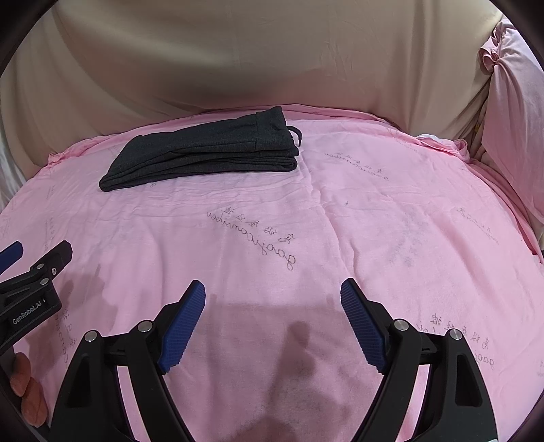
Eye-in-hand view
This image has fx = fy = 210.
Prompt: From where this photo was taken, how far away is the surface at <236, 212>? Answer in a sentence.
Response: I'd estimate 9.3in.

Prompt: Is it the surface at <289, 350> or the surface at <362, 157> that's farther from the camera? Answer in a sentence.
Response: It's the surface at <362, 157>.

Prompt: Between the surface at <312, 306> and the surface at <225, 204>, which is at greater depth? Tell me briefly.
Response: Probably the surface at <225, 204>.

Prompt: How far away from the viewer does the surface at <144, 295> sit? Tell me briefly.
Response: About 6.2in from the camera.

